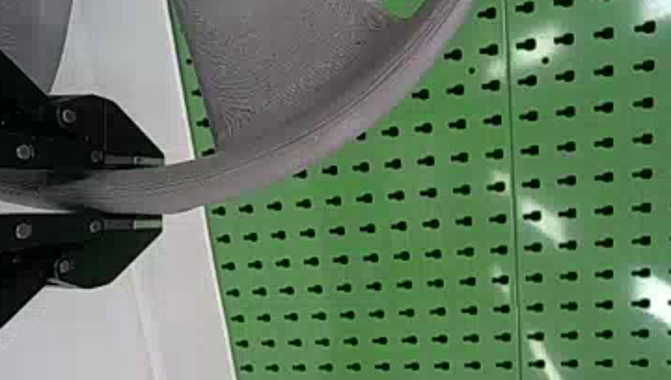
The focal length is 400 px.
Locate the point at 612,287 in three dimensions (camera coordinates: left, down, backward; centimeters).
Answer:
(-41.7, 14.8, -61.3)

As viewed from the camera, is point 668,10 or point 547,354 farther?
point 547,354

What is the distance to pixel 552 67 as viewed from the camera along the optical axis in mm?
574

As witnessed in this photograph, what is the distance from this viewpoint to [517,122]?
1.944 ft

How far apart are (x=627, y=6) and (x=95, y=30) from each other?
684 mm

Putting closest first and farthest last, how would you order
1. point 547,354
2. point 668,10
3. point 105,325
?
point 105,325
point 668,10
point 547,354

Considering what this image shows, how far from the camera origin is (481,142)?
604mm

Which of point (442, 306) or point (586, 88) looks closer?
point (586, 88)

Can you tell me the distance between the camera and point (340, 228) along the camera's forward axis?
66.0cm

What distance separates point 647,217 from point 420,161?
1.099ft

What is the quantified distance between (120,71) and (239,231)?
306 mm

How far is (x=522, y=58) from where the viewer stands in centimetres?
57.8

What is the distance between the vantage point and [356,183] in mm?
640

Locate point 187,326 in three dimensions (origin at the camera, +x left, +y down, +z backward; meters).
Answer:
(0.224, 0.207, -0.599)

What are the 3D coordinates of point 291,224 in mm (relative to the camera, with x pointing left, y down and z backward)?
(73, 57, -666)

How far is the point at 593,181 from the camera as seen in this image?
0.592 m

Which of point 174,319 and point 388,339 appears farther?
point 388,339

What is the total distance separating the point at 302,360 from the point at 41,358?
1.420 ft

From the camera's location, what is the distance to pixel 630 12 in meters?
0.550

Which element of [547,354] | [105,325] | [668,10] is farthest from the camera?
[547,354]

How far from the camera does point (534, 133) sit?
59.2cm

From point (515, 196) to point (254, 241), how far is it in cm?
42.1

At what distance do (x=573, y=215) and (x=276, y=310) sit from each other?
496 millimetres
